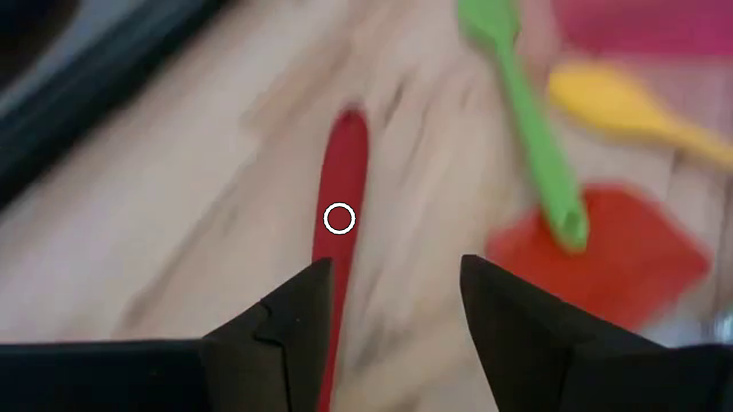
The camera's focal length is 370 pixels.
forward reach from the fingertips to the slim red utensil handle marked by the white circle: 2.9 inches
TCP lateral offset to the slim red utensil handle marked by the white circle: 1.0 inches to the left
